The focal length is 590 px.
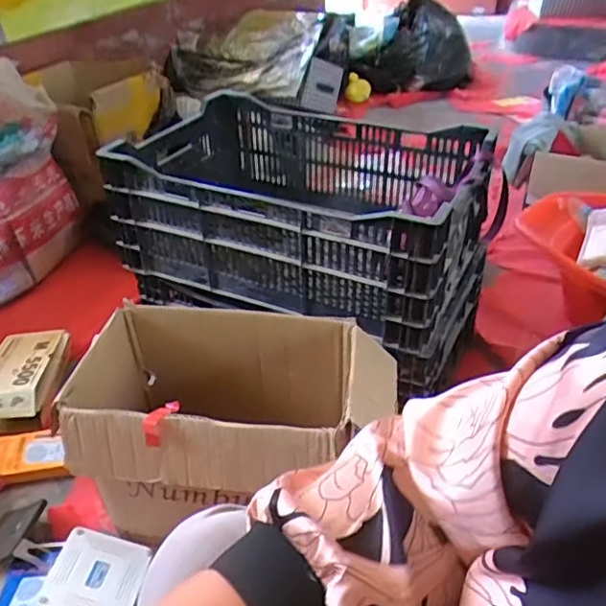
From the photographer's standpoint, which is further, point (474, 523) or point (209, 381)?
point (209, 381)

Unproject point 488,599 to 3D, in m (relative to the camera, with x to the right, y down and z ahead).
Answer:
(0.086, 0.137, 0.271)

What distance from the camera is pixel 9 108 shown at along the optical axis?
1471 mm

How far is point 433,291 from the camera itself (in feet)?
2.824

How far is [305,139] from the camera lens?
1337mm

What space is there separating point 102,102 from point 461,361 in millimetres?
1262

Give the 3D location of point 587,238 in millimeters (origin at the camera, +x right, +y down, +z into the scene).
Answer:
(654, -149, 1347)

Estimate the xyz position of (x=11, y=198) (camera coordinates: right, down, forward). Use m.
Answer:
(-0.765, -0.272, 1.535)

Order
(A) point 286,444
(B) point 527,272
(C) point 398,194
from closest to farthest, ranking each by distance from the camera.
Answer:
(A) point 286,444, (C) point 398,194, (B) point 527,272

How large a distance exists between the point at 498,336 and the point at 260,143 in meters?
0.706

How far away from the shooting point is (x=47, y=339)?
129.0cm

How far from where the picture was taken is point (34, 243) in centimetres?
158.9

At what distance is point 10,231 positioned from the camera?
1528mm

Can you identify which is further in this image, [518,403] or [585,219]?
[585,219]

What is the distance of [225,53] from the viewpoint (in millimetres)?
2687

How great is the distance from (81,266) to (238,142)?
0.616 meters

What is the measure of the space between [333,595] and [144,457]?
1.722 ft

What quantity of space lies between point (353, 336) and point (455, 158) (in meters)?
0.553

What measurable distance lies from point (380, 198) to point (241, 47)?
1680mm

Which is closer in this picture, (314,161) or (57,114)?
(314,161)

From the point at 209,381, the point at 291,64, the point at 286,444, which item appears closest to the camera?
the point at 286,444

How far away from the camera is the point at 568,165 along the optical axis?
160.6 cm

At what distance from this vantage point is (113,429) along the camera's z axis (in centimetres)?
73.1
